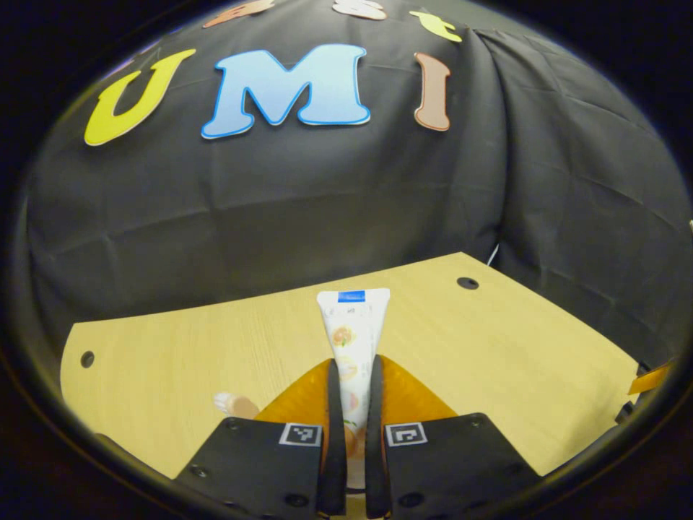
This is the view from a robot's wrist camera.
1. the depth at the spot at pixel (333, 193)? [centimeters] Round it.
57
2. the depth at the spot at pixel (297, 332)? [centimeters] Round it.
38
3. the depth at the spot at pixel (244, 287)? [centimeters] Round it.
55
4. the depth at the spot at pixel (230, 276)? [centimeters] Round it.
53
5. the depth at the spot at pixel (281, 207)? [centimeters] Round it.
53
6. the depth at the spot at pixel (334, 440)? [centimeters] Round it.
6
